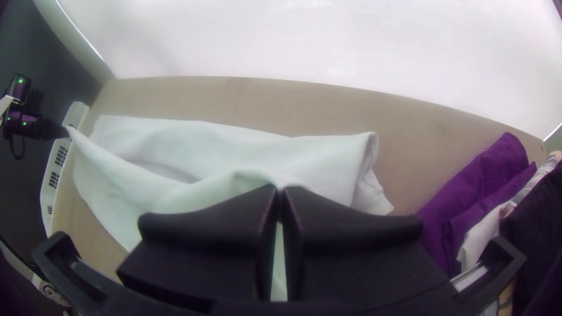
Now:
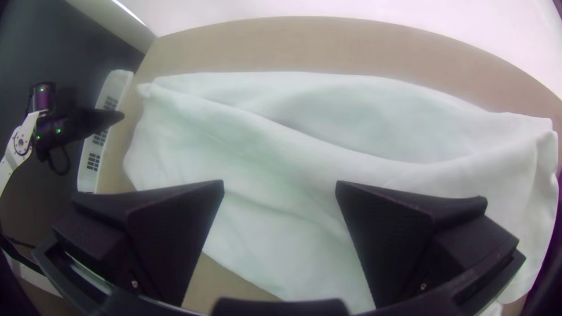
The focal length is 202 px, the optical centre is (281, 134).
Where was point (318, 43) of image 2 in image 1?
[186, 98]
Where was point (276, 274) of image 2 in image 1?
hidden
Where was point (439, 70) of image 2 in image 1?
[259, 110]
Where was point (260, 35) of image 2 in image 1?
[160, 91]
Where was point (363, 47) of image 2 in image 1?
[210, 100]
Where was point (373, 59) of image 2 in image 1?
[213, 108]
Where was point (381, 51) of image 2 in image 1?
[221, 101]
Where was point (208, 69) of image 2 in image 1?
[129, 114]
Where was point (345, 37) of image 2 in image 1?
[203, 93]
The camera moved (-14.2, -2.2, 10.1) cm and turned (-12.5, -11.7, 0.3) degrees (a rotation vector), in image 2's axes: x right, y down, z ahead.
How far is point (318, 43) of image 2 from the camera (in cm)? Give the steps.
Same point in image 1: (186, 98)
Lens distortion: too large to triangulate
Estimated depth: about 22.0 cm
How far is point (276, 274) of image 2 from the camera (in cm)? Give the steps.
Same point in image 1: hidden, so can't triangulate
Estimated depth: about 16.1 cm
